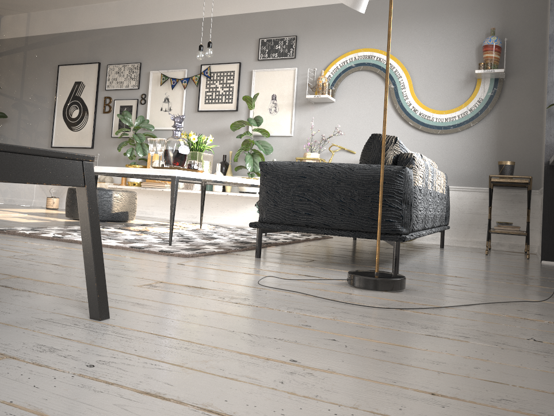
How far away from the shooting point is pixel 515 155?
4.92m

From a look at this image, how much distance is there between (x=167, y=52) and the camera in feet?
21.8

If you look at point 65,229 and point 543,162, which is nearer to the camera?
point 65,229

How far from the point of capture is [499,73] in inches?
188

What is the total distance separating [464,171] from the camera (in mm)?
5111

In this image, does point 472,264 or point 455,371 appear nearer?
point 455,371

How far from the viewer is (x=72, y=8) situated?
7397mm

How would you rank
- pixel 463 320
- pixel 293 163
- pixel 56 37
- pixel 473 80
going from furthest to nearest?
pixel 56 37
pixel 473 80
pixel 293 163
pixel 463 320

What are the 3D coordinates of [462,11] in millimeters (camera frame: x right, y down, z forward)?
(1915, -2016, 5113)

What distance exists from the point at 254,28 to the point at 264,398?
5.75 m

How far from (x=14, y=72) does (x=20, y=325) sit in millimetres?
7813

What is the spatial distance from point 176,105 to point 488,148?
12.5 feet

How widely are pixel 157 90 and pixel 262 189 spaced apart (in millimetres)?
4203

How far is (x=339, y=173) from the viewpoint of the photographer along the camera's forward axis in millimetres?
2826

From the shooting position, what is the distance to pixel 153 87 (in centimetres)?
672

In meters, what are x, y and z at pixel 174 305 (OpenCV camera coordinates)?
(-0.33, 0.31, 1.69)

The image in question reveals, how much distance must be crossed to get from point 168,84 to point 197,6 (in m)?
1.09

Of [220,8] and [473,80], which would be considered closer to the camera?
[473,80]

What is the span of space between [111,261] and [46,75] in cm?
610

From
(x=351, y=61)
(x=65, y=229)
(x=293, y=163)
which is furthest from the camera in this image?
(x=351, y=61)

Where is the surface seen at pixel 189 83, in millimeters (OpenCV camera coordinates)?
(-1136, -1608, 6506)

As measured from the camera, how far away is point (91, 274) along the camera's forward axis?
1.43 meters

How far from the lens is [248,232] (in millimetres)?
4850
